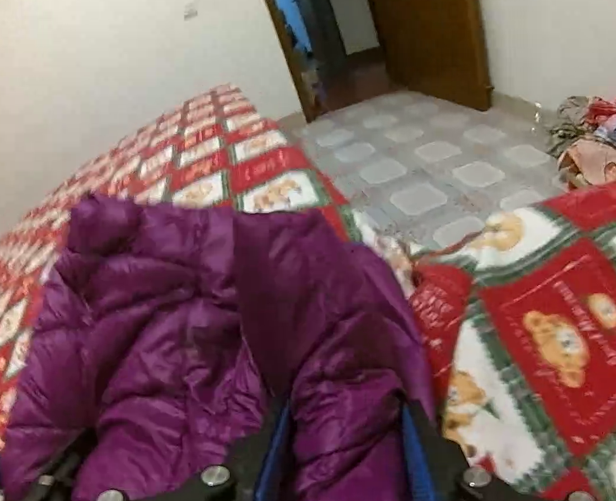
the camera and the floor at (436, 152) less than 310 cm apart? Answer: yes
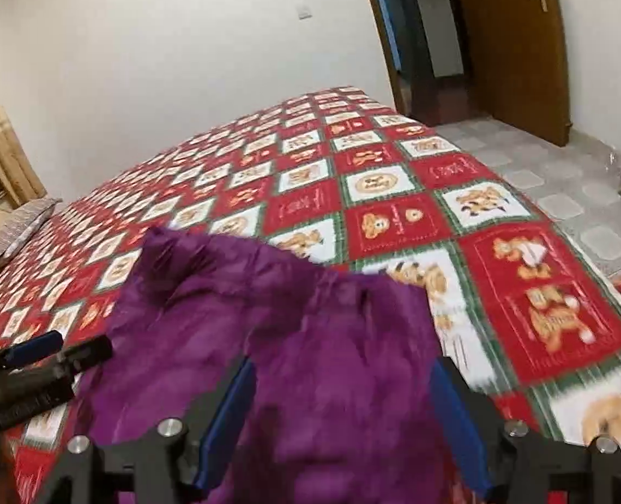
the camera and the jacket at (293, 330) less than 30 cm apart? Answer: yes
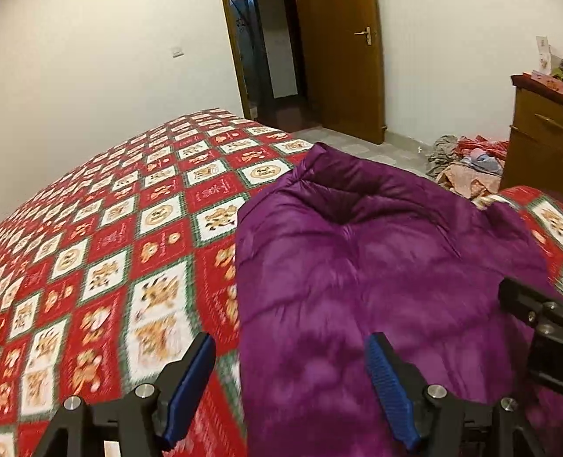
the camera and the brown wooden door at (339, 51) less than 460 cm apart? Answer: yes
